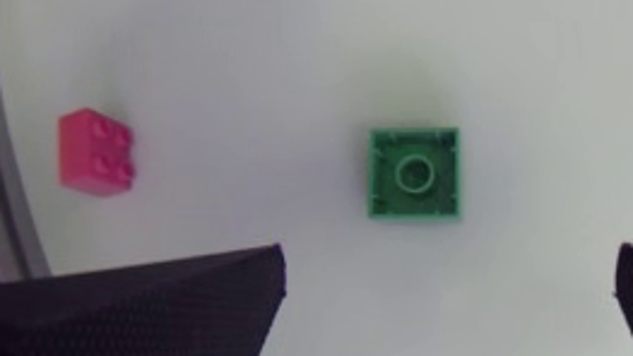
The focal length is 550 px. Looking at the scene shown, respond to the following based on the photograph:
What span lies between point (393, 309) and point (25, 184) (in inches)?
8.21

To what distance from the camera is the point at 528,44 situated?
200 mm

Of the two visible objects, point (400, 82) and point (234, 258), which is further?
point (400, 82)

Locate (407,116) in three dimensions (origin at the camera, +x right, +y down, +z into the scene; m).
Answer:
(0.036, -0.024, 0.211)

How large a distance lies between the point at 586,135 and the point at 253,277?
145 millimetres

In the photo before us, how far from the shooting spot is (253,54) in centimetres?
23.8

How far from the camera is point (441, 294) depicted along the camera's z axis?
19.6 centimetres

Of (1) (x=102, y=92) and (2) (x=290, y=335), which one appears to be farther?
(1) (x=102, y=92)

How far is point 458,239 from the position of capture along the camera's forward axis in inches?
7.75

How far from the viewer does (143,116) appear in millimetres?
253

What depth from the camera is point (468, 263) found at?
19.4 cm

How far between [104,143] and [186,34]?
64mm

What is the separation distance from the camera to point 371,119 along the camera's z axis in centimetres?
21.5

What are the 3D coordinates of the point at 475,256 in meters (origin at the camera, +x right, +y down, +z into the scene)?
(0.057, 0.029, 0.194)

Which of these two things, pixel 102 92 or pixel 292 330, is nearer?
pixel 292 330

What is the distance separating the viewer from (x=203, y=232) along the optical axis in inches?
9.12

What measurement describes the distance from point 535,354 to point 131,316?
161 millimetres

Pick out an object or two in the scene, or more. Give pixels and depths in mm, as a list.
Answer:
- dark green brick (415, 171): 192 mm
